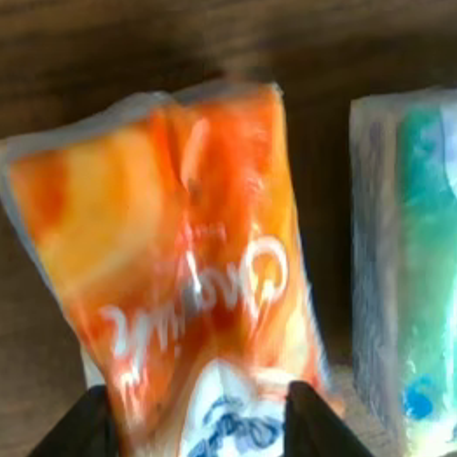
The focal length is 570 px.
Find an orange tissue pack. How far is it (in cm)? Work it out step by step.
Position in the image: (170, 231)
Endpoints: (75, 334), (303, 256)
Apparent span = √((303 - 75)² + (334 - 256)²) = 241 px
Actual span ≈ 4.4 cm
Depth = focal length · actual span / apparent span = 570 · 4.4 / 241 = 10.4 cm
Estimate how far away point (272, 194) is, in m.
0.10
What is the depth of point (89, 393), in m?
0.09
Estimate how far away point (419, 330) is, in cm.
11.2
